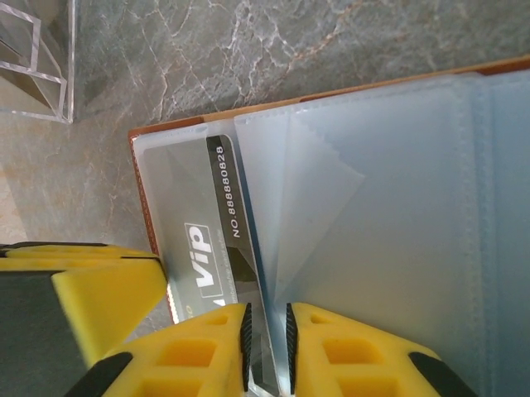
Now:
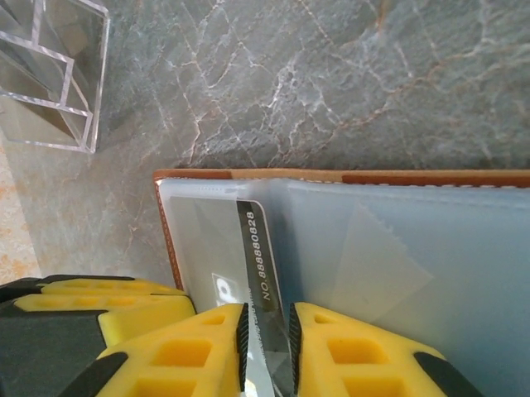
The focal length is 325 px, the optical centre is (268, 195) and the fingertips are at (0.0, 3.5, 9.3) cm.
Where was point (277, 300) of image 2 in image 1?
[248, 239]
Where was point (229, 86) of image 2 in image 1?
[191, 31]
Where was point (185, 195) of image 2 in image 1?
[158, 145]
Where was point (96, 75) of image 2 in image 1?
[67, 39]
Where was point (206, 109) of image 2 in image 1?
[171, 60]
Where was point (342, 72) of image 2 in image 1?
[294, 0]
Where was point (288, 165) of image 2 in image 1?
[250, 105]
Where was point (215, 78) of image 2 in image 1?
[178, 25]
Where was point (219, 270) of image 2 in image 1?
[191, 217]
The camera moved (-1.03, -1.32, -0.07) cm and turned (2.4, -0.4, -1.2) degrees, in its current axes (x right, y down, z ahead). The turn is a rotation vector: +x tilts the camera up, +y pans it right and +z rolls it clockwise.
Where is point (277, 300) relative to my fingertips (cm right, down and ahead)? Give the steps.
Match in image 1: (248, 239)
Lens distortion: small
Corrected for the turn = (248, 239) rotated by (-2.4, 0.4, 1.2) degrees = (249, 253)
Parallax in y = 253 - 300 = -47 px
Pixels from centre = 253 - 195 = 58 px
Depth = (focal length * move down - pixels from centre * move ahead) / parallax = (325 * (-1.32) - 58 * (-0.07)) / (-47) = (-429 - (-4.06)) / (-47) = -424.94 / (-47) = 9.0 cm
Right of the camera = (x - centre x) * depth / focal length = (277 - 268) * 9.0 / 325 = 0.2 cm
Down from the camera = (y - centre y) * depth / focal length = (300 - 195) * 9.0 / 325 = 2.9 cm
From the fingertips = (right, down, depth) - fingertips = (0.2, 2.9, 9.0) - (0.0, 3.5, 9.3) = (0.2, -0.6, -0.3) cm
Between the fingers? yes
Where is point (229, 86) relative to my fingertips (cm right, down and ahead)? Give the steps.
Match in image 1: (191, 31)
Lens distortion: small
Corrected for the turn = (191, 31) rotated by (-2.4, 0.4, 1.2) degrees = (198, 46)
Parallax in y = 46 - 86 = -40 px
Pixels from centre = 46 - 195 = -149 px
Depth = (focal length * move down - pixels from centre * move ahead) / parallax = (325 * (-1.32) - (-149) * (-0.07)) / (-40) = (-429 - 10.43) / (-40) = -439.43 / (-40) = 11.0 cm
Right of the camera = (x - centre x) * depth / focal length = (229 - 268) * 11.0 / 325 = -1.3 cm
Down from the camera = (y - centre y) * depth / focal length = (86 - 195) * 11.0 / 325 = -3.7 cm
From the fingertips = (right, down, depth) - fingertips = (-1.3, -3.7, 11.0) - (0.0, 3.5, 9.3) = (-1.3, -7.2, 1.7) cm
Between the fingers? no
